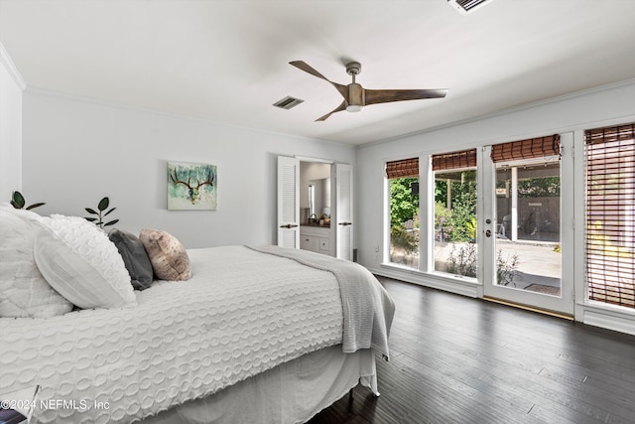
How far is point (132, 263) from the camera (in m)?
1.64
